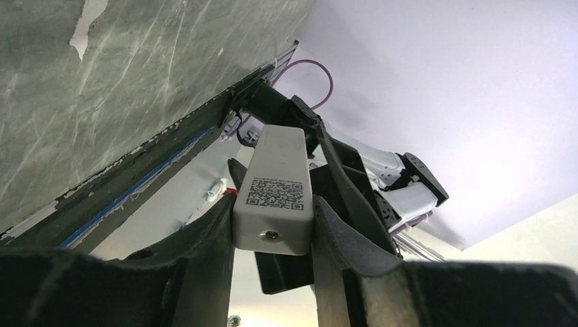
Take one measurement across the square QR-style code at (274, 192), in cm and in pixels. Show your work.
Physical span ≈ 2.5 cm
Endpoints: (249, 190), (303, 196)
Apparent span = √((303 - 249)² + (196 - 190)²) = 54 px
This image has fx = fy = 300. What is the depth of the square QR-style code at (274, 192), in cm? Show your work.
Depth = focal length × physical span / apparent span = 300 × 2.5 / 54 = 13.9 cm
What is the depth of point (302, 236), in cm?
12.3
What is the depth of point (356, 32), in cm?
68.3
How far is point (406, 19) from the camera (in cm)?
63.9
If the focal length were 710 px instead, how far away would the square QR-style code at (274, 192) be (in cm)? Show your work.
Depth = focal length × physical span / apparent span = 710 × 2.5 / 54 = 32.9 cm
